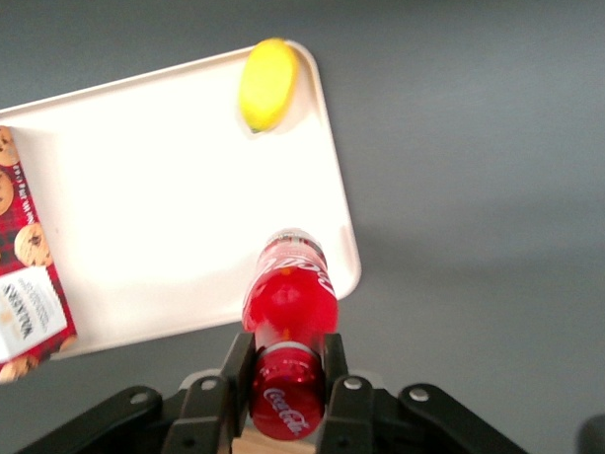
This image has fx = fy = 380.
[INFO] point-to-point distance the point at (186, 277)–the yellow fruit at pixel (267, 83): 21.3 centimeters
[INFO] Euclidean the coke bottle at pixel (289, 307)–the point at (429, 287): 27.1 centimeters
[INFO] depth to the coke bottle at pixel (289, 307): 16.6 centimeters
[INFO] the yellow fruit at pixel (267, 83) distance to camera: 31.9 centimeters
[INFO] the point at (157, 179) ↔ the point at (181, 98) distance: 8.3 centimeters
[INFO] distance from camera to the point at (63, 327): 40.0 centimeters
[INFO] range to the point at (429, 287): 39.7 centimeters
[INFO] the point at (186, 277) camera depth: 39.9 centimeters
